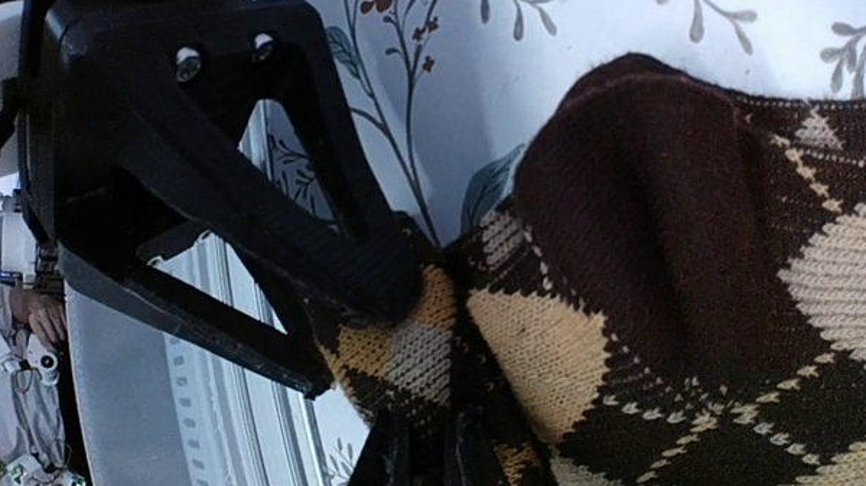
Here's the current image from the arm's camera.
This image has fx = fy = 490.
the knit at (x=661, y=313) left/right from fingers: 3.3 cm to the right
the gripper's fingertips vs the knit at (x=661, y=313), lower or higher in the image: lower
